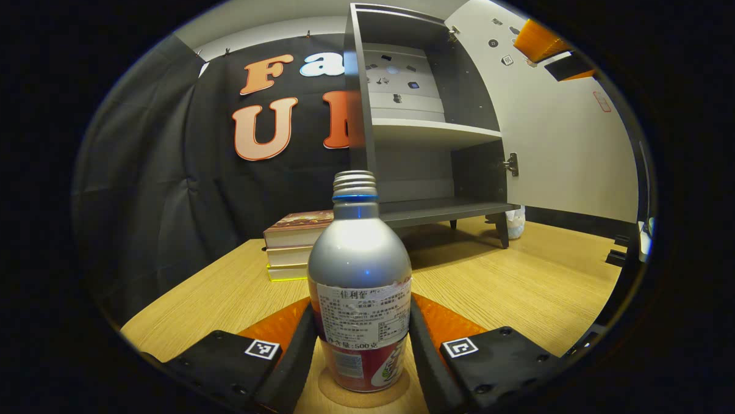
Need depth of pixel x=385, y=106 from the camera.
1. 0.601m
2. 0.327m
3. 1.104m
1
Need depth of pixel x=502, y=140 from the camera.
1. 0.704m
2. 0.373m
2
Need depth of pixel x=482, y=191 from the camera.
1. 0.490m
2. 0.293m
1
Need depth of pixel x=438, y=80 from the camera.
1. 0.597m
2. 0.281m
1
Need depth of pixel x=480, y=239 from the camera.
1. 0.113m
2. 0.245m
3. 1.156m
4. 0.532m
4
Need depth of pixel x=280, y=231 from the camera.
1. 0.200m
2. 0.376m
2
